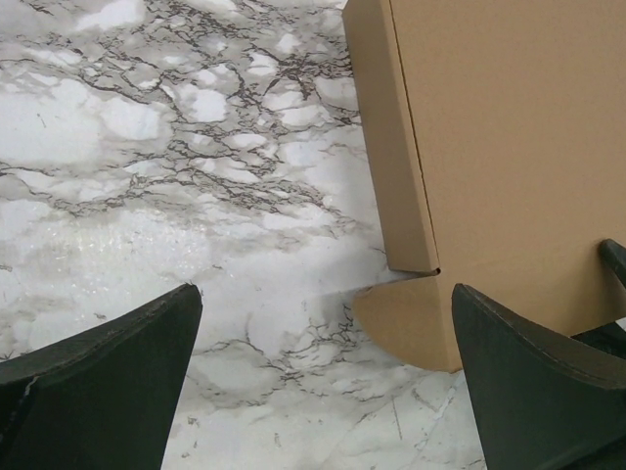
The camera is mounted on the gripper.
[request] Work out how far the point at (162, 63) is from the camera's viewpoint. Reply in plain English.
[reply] The estimated depth of the point at (162, 63) from the camera is 26.5 centimeters.
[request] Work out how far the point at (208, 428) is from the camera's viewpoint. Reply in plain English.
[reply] The estimated depth of the point at (208, 428) from the camera is 25.9 centimeters.
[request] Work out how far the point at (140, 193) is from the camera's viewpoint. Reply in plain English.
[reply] The estimated depth of the point at (140, 193) from the camera is 25.8 centimeters.
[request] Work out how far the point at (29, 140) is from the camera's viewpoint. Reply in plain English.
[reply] The estimated depth of the point at (29, 140) from the camera is 24.6 centimeters.
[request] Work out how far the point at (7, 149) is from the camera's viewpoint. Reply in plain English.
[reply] The estimated depth of the point at (7, 149) from the camera is 24.4 centimeters.
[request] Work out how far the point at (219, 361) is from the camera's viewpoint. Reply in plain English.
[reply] The estimated depth of the point at (219, 361) from the camera is 26.3 centimeters.
